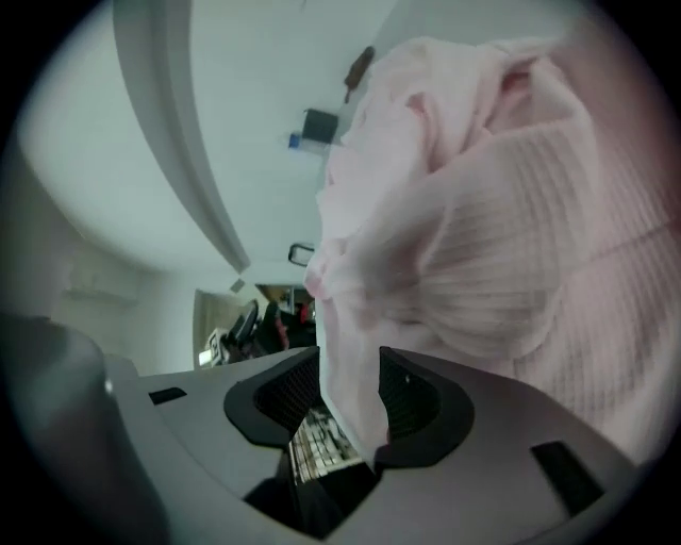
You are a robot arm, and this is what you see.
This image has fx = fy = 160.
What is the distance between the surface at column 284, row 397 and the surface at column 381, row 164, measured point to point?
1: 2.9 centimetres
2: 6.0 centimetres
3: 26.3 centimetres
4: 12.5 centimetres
3
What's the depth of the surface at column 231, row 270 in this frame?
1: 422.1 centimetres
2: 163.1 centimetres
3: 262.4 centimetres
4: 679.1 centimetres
2
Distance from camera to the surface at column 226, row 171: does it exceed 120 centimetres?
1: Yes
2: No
2
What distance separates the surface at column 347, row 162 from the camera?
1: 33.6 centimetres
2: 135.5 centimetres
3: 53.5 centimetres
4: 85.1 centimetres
1
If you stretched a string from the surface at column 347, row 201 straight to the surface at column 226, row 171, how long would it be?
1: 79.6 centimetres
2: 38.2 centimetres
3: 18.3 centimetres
1
